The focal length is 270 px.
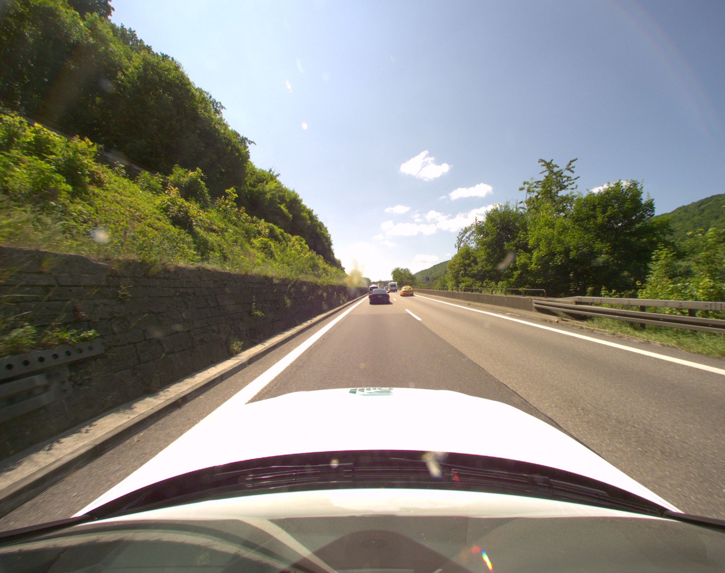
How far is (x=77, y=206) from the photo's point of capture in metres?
5.91

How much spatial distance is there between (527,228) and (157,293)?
2464 centimetres

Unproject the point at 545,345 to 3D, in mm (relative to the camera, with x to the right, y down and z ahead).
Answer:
(4440, 1499, 6775)

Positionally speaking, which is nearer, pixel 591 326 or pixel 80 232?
pixel 80 232

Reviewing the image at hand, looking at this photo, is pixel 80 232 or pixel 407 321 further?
pixel 407 321

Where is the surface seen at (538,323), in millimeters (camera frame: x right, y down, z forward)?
(6612, 1475, 10484)

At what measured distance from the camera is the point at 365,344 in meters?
7.24

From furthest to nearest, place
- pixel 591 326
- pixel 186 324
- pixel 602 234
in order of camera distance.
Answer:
pixel 602 234 → pixel 591 326 → pixel 186 324

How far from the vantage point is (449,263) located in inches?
1586

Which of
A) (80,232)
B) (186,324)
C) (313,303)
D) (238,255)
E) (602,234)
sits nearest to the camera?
(186,324)

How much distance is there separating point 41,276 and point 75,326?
0.63 m

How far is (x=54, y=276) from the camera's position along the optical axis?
10.2ft

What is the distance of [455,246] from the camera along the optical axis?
49.1m

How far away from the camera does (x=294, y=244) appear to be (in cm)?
2707

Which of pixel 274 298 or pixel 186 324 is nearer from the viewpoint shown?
pixel 186 324

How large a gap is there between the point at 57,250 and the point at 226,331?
3.20 meters

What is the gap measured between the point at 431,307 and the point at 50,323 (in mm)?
18463

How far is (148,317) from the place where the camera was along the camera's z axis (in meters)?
4.13

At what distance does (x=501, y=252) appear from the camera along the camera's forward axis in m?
23.0

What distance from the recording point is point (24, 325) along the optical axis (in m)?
2.68

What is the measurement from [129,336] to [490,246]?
2340 cm

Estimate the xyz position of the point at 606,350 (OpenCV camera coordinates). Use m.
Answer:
(5.51, 1.49, 6.26)

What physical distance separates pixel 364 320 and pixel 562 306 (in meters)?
8.23
